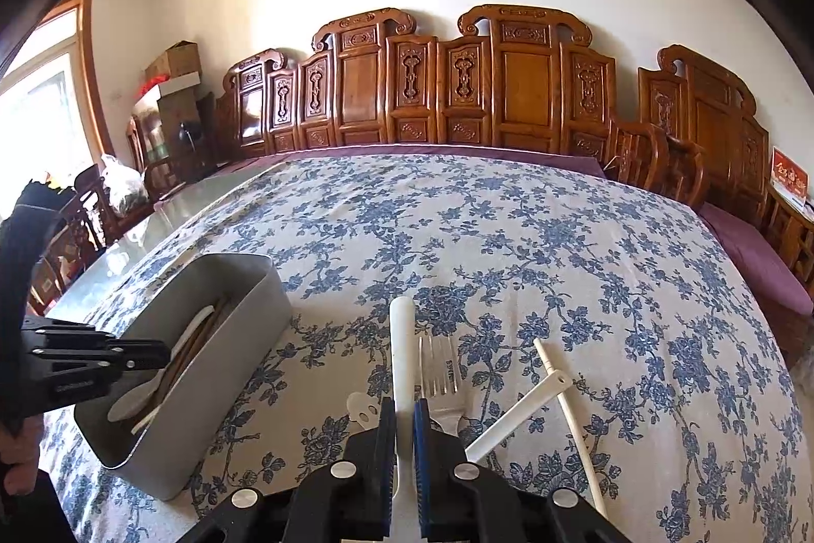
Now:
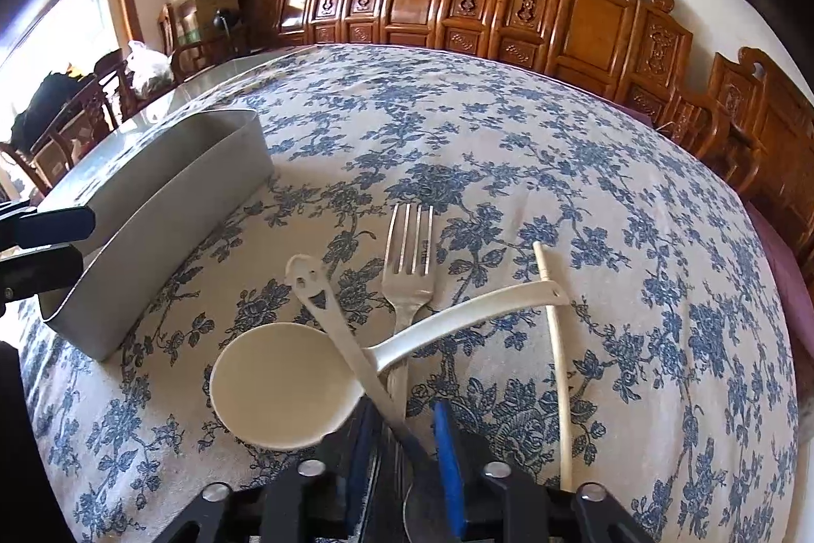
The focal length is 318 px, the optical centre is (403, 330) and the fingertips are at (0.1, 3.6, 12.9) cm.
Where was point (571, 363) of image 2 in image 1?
[583, 429]
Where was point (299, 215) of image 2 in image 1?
[332, 354]
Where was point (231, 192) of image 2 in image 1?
[263, 339]
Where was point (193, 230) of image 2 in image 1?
[236, 377]
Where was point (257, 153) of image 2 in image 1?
[279, 299]
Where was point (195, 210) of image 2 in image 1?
[237, 359]
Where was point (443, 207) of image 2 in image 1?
[452, 327]
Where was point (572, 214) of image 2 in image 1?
[556, 301]
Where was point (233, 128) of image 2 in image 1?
[249, 273]
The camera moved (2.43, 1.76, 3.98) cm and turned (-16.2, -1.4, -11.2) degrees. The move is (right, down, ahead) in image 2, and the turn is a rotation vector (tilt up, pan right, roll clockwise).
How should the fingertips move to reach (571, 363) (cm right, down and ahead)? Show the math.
Match in image 1: (583, 429)
Lens distortion: too large to triangulate
Depth ≈ 14.1 cm
Right of the camera ≈ 8.3 cm
Down from the camera ≈ 1.6 cm
From the fingertips = (right, down, depth) - fingertips = (8.3, 1.6, 14.1) - (0.1, 3.6, 12.9) = (8.2, -2.0, 1.2) cm
Between the fingers? no
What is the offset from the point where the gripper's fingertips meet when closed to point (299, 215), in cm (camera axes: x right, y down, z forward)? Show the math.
Match in image 1: (332, 354)
Lens distortion: too large to triangulate
Depth ≈ 19.0 cm
Right of the camera ≈ -6.8 cm
Down from the camera ≈ -7.6 cm
From the fingertips = (right, down, depth) - fingertips = (-6.8, -7.6, 19.0) - (0.1, 3.6, 12.9) = (-6.9, -11.2, 6.1) cm
Between the fingers? no
